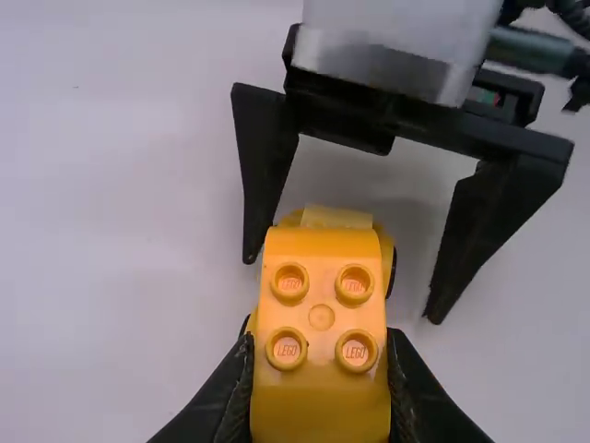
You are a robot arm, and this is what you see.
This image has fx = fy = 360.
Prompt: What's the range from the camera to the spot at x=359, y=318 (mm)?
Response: 87 mm.

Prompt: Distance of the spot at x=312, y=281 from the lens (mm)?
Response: 92 mm.

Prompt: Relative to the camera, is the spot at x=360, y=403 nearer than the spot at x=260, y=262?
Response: Yep.

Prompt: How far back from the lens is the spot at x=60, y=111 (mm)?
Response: 259 mm.

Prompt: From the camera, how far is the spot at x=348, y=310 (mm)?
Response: 88 mm.

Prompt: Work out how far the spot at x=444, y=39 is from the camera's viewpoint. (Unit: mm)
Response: 80 mm.

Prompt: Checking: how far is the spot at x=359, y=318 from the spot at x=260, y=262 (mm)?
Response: 112 mm.

